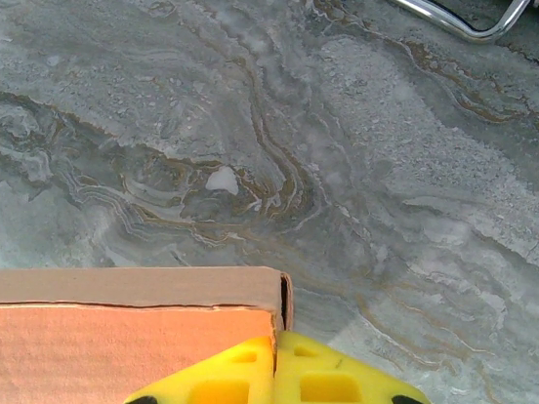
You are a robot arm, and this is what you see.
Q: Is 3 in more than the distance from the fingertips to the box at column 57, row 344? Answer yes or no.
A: yes
